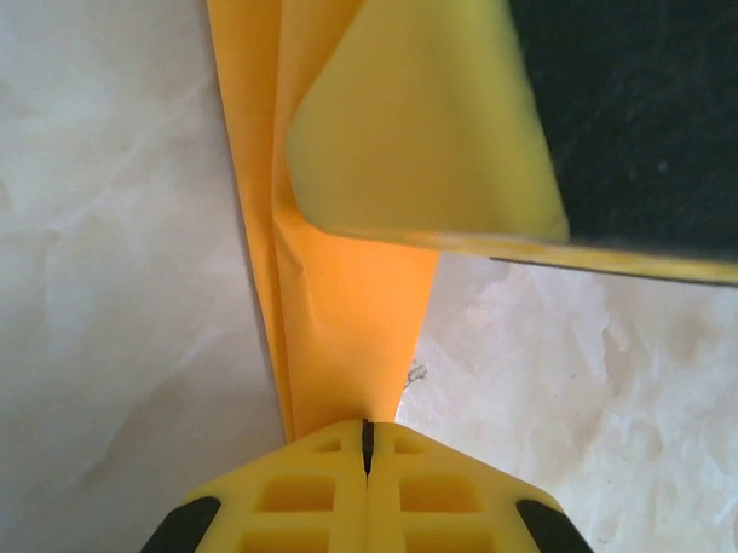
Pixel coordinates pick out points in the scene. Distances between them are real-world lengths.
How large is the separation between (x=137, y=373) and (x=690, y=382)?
16.7 cm

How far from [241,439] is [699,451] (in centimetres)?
15.4

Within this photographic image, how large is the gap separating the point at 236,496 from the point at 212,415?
23 millimetres

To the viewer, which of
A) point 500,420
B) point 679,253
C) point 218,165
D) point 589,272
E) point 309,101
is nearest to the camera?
point 679,253

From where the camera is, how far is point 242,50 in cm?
8.7

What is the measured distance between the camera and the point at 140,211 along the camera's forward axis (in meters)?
0.080

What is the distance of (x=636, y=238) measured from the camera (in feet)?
0.131

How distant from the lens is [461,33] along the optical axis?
4.3cm

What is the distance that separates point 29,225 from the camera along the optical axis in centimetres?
7.2

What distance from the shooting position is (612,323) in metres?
0.140

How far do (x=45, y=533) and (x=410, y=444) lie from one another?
0.190ft

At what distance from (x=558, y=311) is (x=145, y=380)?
4.03 inches

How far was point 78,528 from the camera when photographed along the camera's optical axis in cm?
7.3

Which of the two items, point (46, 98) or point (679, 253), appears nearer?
point (679, 253)

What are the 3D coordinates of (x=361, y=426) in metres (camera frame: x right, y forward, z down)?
(-0.001, 0.087, 0.028)

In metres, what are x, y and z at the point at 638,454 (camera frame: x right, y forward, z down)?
(0.081, 0.142, 0.053)

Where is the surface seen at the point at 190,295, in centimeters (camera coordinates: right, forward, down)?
(-3.1, 8.3, 0.3)

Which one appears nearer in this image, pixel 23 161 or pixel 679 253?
pixel 679 253

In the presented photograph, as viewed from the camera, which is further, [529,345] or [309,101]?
[529,345]

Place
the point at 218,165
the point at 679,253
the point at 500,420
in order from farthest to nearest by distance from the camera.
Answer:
the point at 500,420 > the point at 218,165 > the point at 679,253

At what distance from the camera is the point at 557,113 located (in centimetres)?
4.1

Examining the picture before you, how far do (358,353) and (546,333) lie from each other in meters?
0.059

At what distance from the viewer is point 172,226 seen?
83 millimetres
